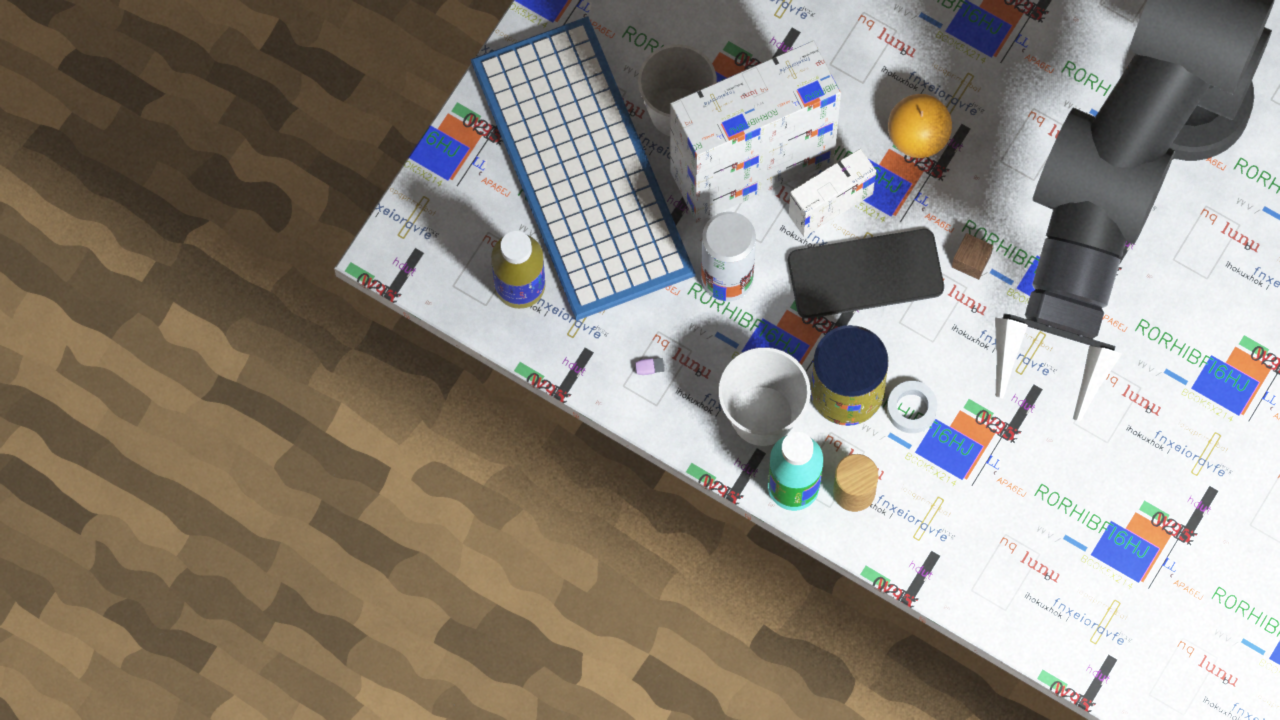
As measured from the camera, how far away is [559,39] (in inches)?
183.46

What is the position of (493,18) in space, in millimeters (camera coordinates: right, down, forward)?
(-182, -425, 5630)

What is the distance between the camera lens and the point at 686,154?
448.4 centimetres

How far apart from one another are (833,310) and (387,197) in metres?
0.471

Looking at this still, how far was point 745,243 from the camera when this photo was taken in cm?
446.9

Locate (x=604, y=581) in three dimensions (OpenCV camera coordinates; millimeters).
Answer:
(-43, 265, 5415)

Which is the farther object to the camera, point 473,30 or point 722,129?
point 473,30

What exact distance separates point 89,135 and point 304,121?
26.6 centimetres

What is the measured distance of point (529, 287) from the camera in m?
4.534

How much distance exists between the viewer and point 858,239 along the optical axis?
181.27 inches

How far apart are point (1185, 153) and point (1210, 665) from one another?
20.87 inches

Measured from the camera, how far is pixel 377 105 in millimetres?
5597

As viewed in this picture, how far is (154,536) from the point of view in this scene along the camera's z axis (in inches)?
213.97

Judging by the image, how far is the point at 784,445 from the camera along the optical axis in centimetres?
440.0

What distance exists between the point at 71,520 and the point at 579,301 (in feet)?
3.588

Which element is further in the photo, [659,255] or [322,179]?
[322,179]
